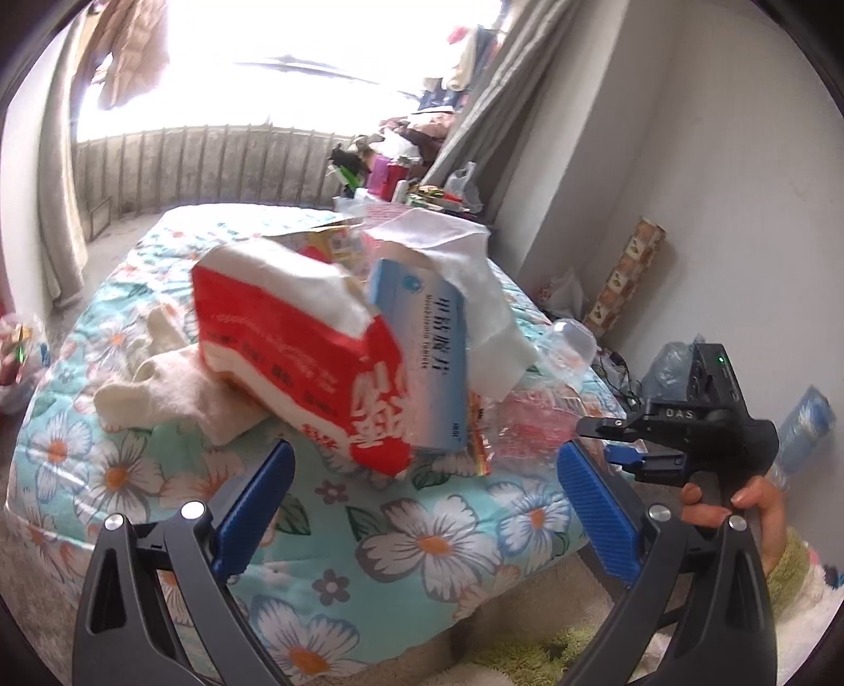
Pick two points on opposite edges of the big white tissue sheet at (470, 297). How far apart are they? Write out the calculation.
Real size ≈ 19.0 cm
Endpoints: (407, 211), (524, 370)
Size in the image = √((524 − 407)² + (370 − 211)²) = 197 px
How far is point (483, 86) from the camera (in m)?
1.096
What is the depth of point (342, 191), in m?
2.155
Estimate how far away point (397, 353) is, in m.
0.148
